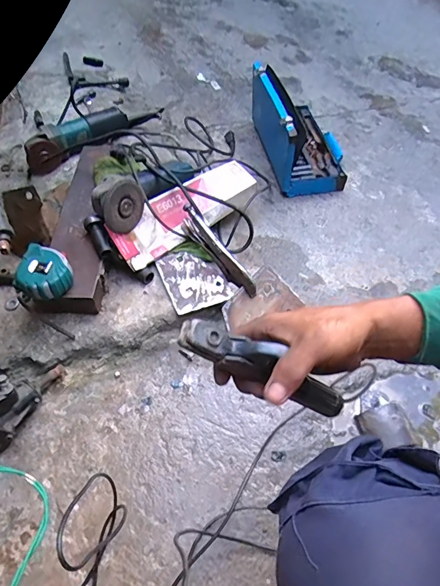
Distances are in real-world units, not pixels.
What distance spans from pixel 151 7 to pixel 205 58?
1.839ft

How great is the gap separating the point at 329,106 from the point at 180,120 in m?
0.50

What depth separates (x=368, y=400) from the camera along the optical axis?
696mm

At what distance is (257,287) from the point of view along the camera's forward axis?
77.4cm

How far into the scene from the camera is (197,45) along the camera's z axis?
5.220 feet

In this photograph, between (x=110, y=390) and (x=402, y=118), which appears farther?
(x=402, y=118)

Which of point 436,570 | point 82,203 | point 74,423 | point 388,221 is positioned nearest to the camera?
point 436,570

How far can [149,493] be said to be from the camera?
1.981 feet

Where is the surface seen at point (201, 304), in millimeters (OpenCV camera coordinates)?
(-35, 22, 752)

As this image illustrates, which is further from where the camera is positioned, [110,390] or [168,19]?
[168,19]

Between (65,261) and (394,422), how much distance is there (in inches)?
24.24

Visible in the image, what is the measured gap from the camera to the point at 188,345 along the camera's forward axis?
34.0 centimetres

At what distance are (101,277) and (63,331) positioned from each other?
11.8 centimetres

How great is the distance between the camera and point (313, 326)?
33.0cm

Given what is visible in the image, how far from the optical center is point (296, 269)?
34.19 inches

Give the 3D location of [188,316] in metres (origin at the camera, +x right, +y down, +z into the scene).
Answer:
(-0.059, 0.043, 0.747)

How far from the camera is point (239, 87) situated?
140.1cm

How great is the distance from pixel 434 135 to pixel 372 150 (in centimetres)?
24.7

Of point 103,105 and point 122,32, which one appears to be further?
point 122,32

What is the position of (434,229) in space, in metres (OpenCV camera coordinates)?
(0.514, -0.152, 0.976)

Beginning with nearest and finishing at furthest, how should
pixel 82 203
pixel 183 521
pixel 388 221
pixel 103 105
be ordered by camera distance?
pixel 183 521, pixel 82 203, pixel 388 221, pixel 103 105

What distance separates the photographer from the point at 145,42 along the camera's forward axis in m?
1.59

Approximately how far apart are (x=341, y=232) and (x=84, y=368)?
0.64m
